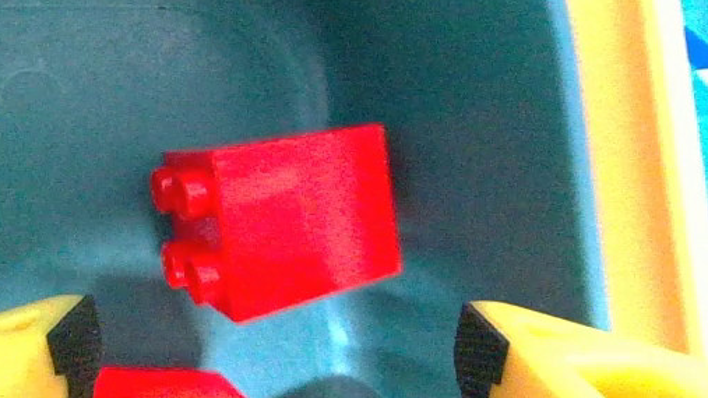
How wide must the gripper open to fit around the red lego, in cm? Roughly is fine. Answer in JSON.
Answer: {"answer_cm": 3}
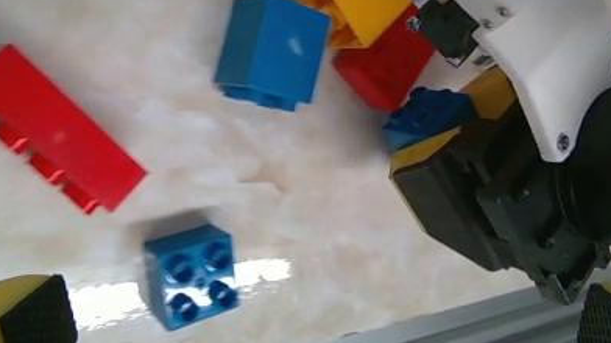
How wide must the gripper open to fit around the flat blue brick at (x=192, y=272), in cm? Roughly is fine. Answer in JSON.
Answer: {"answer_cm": 4}
